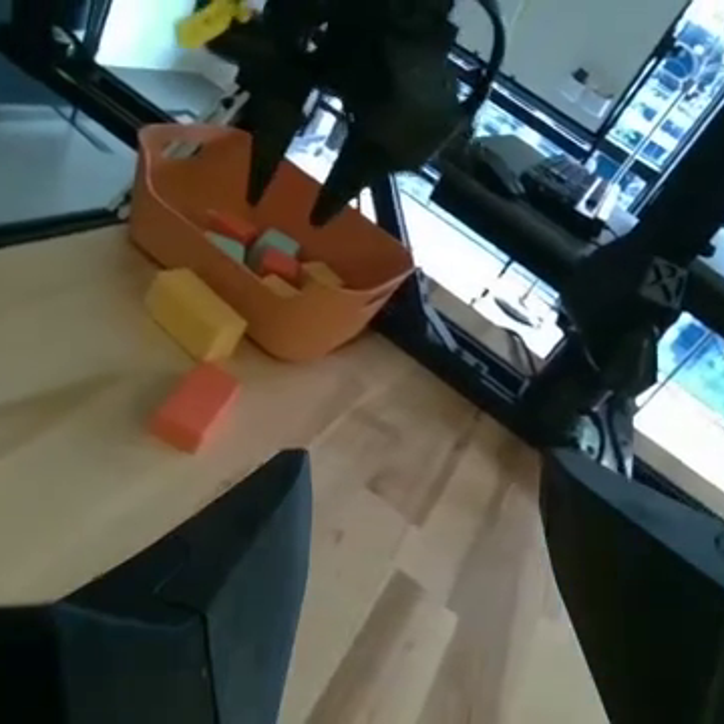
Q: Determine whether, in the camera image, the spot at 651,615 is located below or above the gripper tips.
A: In the camera image, the spot at 651,615 is below the gripper tips.
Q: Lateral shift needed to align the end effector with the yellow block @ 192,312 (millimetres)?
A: Something like 125 mm left.
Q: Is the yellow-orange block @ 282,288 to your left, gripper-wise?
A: Yes
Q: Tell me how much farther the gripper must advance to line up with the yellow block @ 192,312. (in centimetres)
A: 30.0 cm in the pointing direction.
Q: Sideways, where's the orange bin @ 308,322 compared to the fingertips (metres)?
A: Probably 0.056 m left.
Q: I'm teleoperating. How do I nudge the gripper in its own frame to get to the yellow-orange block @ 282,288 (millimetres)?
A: You'd move 73 mm left, 53 mm down and 340 mm forward.
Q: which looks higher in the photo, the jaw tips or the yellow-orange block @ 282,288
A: The yellow-orange block @ 282,288 is higher in the photo.
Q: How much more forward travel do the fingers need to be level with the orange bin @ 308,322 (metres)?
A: Approximately 0.332 m.
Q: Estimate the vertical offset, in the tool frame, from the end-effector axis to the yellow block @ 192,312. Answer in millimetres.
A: For the arm to point straight at the yellow block @ 192,312, its up/down shift in the gripper frame is 59 mm down.
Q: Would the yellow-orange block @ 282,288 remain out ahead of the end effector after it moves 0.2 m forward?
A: Yes
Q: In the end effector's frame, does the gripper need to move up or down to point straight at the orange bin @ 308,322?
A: In the tool frame, pointing straight at the orange bin @ 308,322 requires the gripper to move down.
